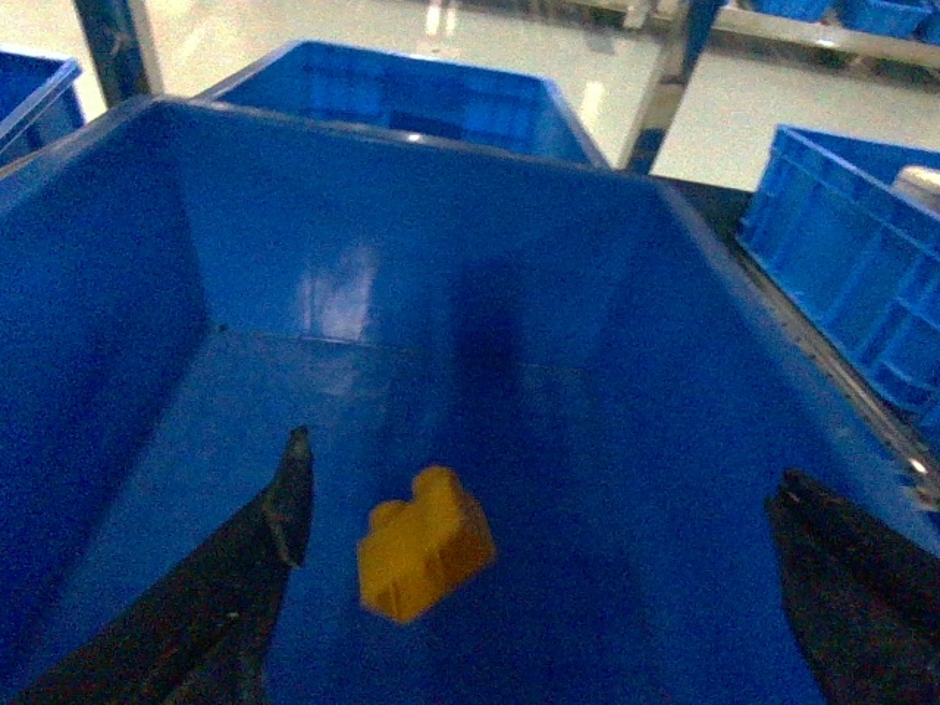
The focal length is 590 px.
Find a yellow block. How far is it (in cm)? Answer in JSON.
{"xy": [426, 544], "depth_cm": 27.2}
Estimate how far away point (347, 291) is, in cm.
44.8
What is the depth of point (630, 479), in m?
0.383
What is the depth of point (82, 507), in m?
0.305
